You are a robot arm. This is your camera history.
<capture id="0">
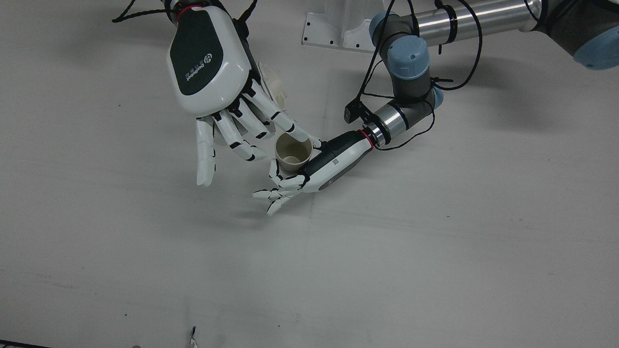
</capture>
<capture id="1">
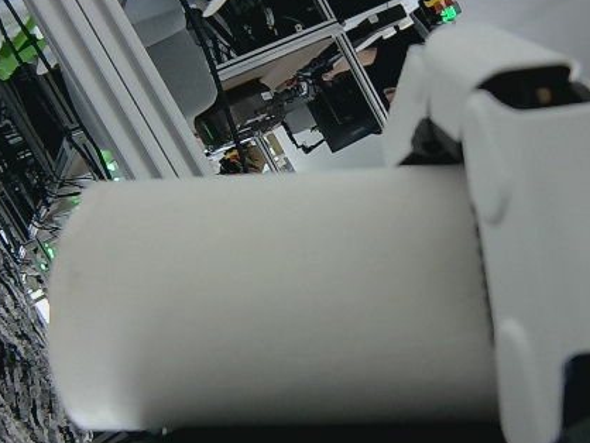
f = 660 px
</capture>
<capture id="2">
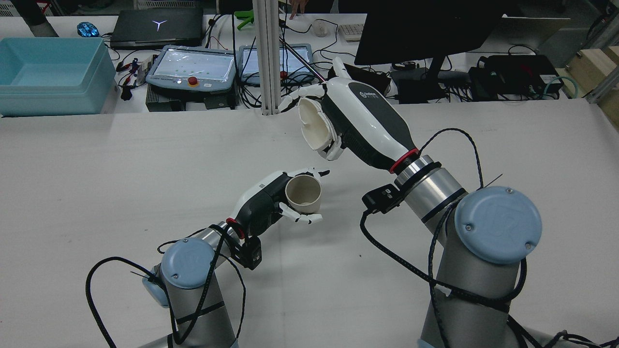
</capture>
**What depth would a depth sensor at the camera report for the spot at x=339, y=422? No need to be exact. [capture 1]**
The camera is separated from the spot at x=339, y=422 by 5 inches.

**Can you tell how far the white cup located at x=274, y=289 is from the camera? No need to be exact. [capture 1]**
The distance between the lens and the white cup located at x=274, y=289 is 5 inches.

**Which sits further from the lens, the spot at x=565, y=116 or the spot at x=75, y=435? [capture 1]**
Measured from the camera, the farther of the spot at x=75, y=435 and the spot at x=565, y=116 is the spot at x=75, y=435.

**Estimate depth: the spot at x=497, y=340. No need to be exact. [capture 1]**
Measured from the camera, the spot at x=497, y=340 is 4 inches away.

